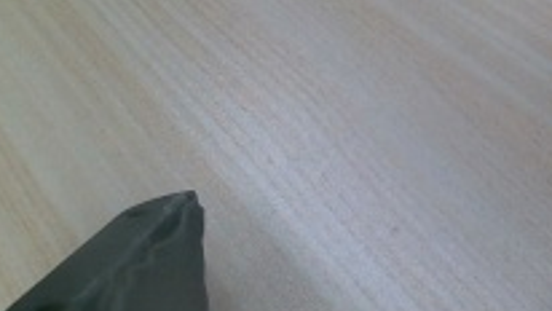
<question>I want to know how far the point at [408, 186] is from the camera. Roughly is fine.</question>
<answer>About 112 millimeters.</answer>
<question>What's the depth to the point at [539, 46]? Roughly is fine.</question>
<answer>About 125 millimeters.</answer>
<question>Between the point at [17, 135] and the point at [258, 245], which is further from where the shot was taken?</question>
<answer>The point at [17, 135].</answer>
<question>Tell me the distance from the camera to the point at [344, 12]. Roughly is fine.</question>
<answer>About 140 millimeters.</answer>
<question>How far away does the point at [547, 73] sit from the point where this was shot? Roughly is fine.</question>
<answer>About 121 millimeters.</answer>
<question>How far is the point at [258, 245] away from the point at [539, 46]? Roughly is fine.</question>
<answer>About 76 millimeters.</answer>
